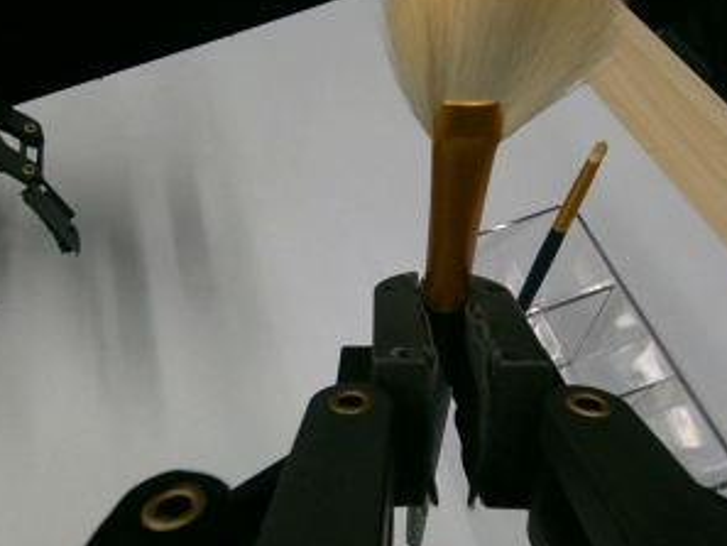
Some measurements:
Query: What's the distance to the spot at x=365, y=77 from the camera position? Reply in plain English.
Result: The depth of the spot at x=365, y=77 is 447 mm.
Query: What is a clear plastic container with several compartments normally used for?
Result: It is normally used for storing and sorting small items.
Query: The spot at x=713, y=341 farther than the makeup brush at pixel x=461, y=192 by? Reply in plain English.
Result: The distance from the camera to the spot at x=713, y=341 minus the distance to the makeup brush at pixel x=461, y=192 comes out to 218 mm.
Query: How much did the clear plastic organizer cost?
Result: The photo doesn't show a price, so I can't tell what it cost.
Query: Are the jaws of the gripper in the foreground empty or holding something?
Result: Holding something
